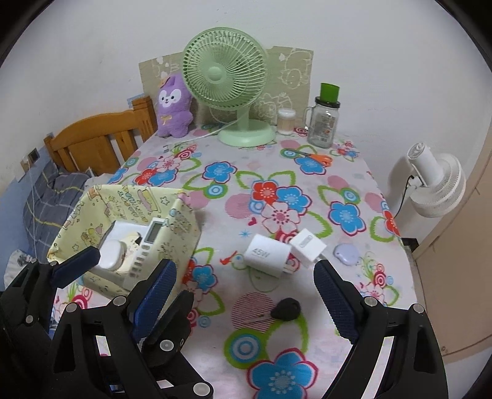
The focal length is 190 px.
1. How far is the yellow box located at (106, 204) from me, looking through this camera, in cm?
Approximately 28.2 cm.
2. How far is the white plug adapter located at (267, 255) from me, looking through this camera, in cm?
Approximately 24.9 cm.
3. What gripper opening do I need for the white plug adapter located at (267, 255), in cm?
I'd say 5.5 cm.
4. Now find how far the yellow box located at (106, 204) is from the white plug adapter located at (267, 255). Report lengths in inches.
approx 11.6 in
